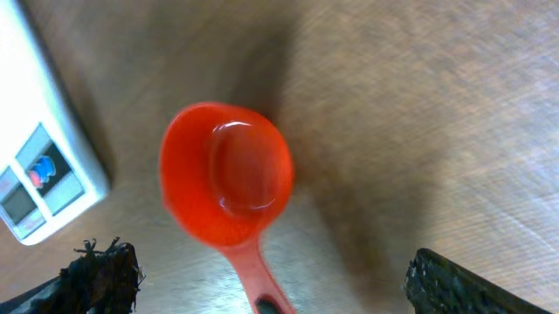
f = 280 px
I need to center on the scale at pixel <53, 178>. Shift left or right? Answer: Left
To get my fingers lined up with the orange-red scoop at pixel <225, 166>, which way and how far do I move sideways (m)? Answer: 0.024 m to the left
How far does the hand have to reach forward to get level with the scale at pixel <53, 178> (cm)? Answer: 10.5 cm
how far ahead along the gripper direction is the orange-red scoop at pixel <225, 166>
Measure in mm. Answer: 48 mm
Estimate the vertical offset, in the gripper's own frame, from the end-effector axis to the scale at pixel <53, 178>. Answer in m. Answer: 0.027 m down
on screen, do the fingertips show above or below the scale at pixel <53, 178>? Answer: Below
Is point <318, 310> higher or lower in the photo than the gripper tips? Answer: Lower
